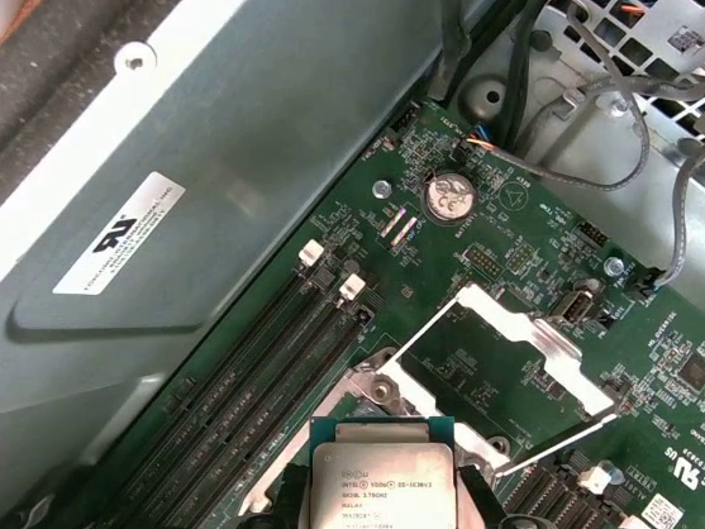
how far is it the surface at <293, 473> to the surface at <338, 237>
99 millimetres.
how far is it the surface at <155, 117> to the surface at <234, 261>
99 millimetres.
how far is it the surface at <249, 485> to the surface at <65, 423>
75 millimetres.
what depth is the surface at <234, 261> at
177 millimetres.
